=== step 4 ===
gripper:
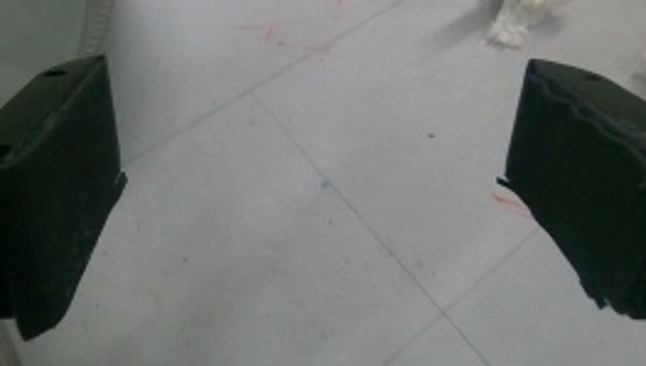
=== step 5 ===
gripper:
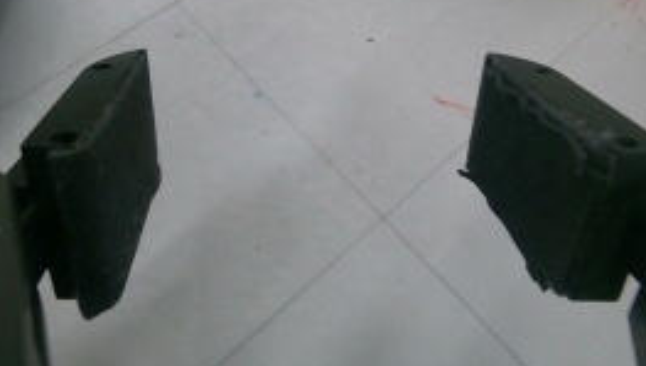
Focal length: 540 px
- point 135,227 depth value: 3.9 inches.
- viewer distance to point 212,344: 5.1 inches.
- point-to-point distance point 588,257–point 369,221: 2.6 inches.
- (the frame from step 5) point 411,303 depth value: 5.4 inches.
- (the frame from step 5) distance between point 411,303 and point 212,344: 2.0 inches.
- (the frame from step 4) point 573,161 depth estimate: 3.5 inches.
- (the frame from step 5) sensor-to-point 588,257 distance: 3.3 inches.
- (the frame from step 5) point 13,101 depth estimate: 5.7 inches.
